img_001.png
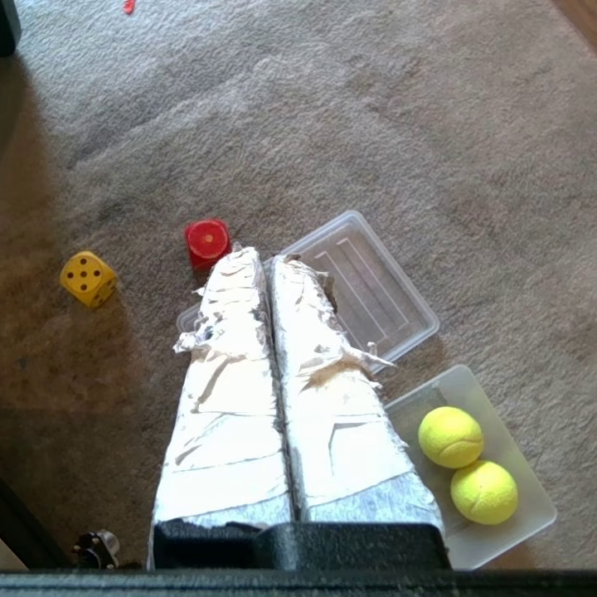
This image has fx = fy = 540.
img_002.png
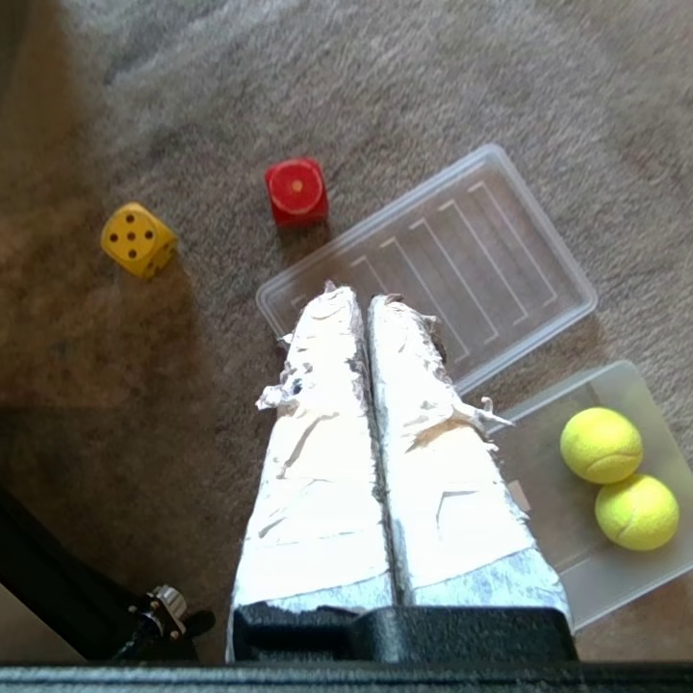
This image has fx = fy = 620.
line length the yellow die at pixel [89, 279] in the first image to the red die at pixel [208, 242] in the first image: 14.4 centimetres
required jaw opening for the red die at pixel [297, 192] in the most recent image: 5.0 centimetres
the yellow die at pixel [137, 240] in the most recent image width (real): 6.3 centimetres
